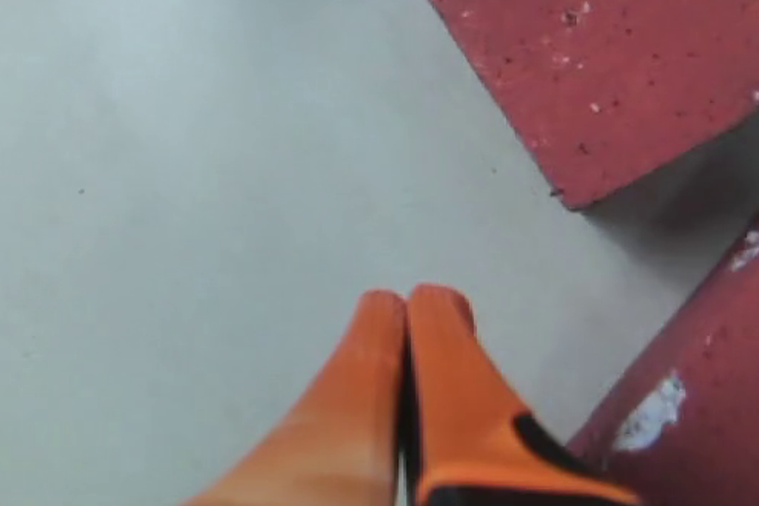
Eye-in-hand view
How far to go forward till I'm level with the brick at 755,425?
9 millimeters
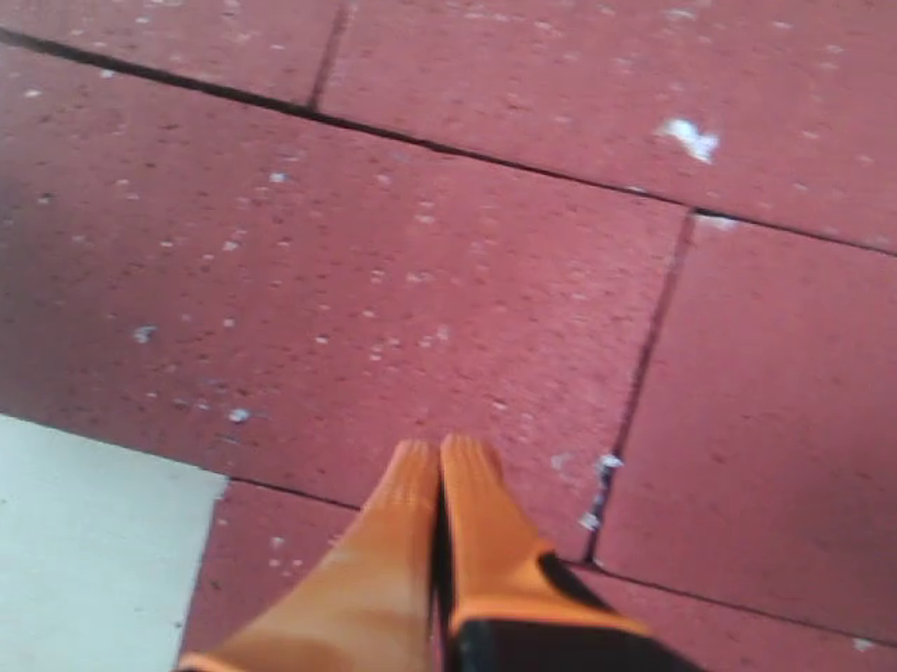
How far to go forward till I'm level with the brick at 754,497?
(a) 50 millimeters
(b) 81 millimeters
(b)
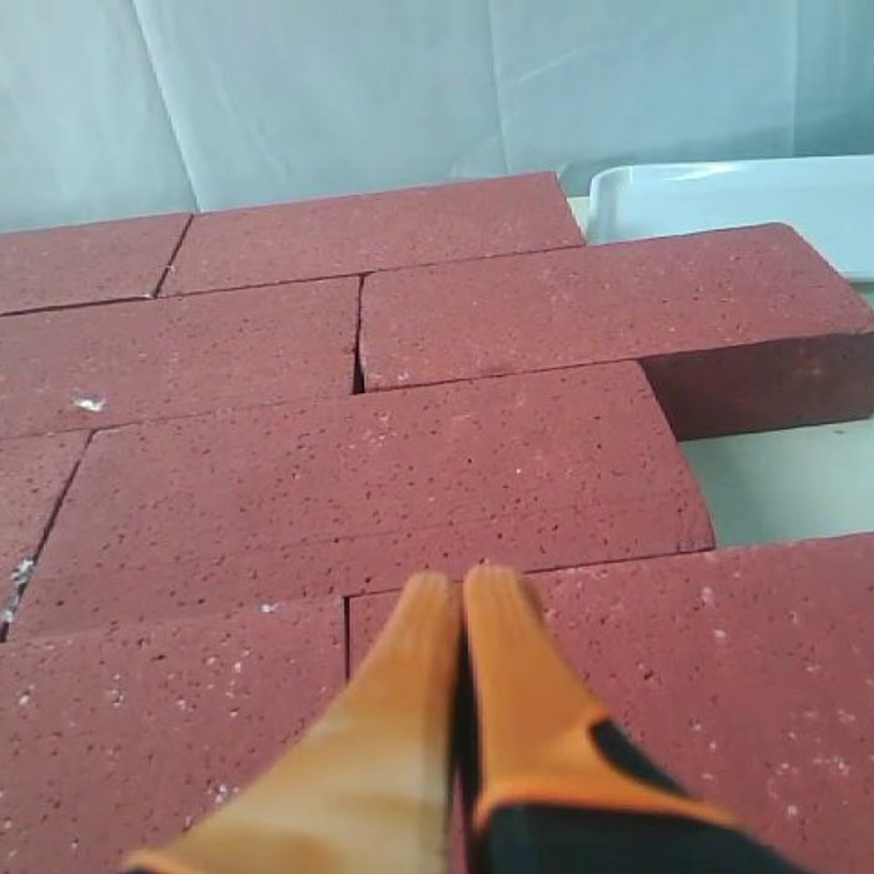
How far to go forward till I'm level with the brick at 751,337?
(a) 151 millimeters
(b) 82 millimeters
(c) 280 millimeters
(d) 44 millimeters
(c)
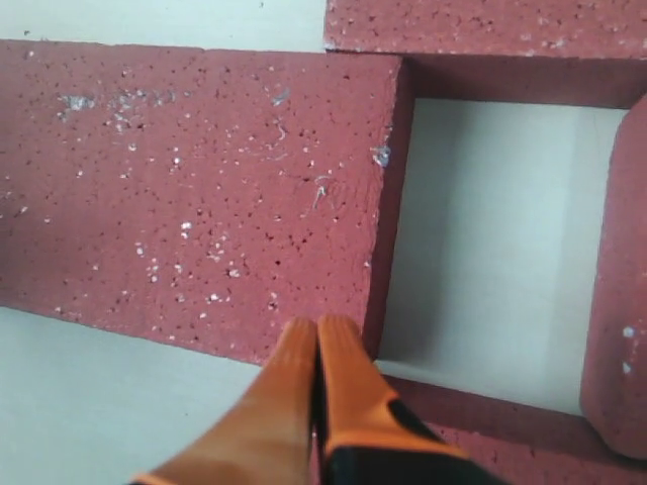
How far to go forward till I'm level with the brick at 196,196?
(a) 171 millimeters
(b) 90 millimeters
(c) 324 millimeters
(b)
